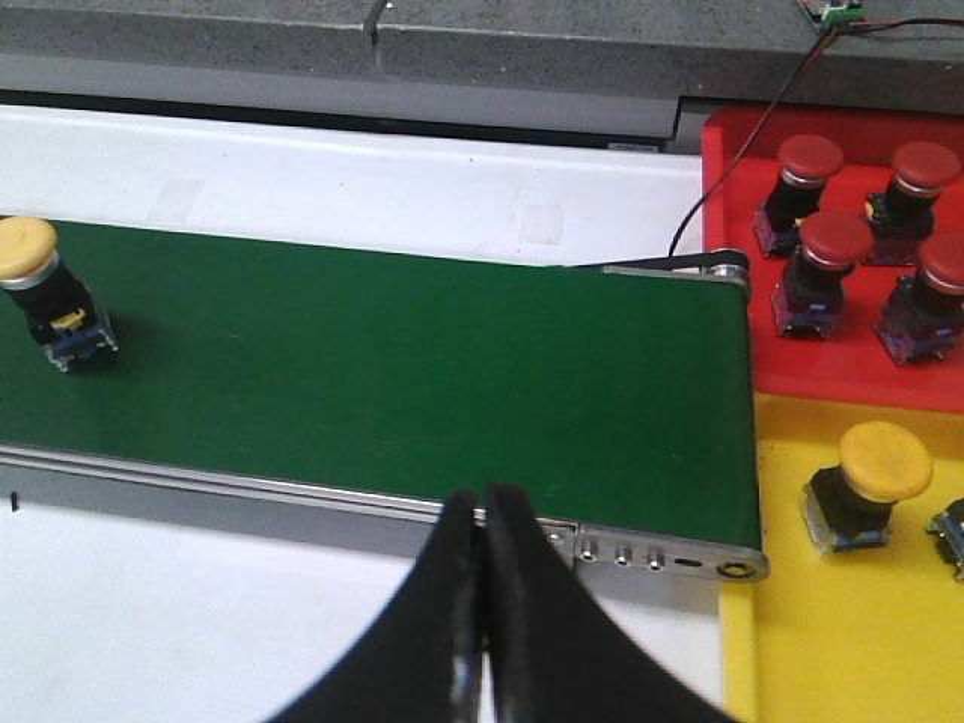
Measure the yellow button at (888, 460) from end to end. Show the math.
True span: about 3.6 cm
Edges: (842, 469), (926, 453)
Span in pixels = sqrt((926 - 842)^2 + (469 - 453)^2) = 86 px
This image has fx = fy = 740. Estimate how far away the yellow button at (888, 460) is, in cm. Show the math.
Depth = focal length * true span / span in pixels = 740 * 3.6 / 86 = 31.0 cm
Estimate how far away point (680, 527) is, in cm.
31.7
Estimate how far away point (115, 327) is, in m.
0.40
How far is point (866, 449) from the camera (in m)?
0.33
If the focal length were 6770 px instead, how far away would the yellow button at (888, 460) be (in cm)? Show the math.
Depth = focal length * true span / span in pixels = 6770 * 3.6 / 86 = 283.4 cm
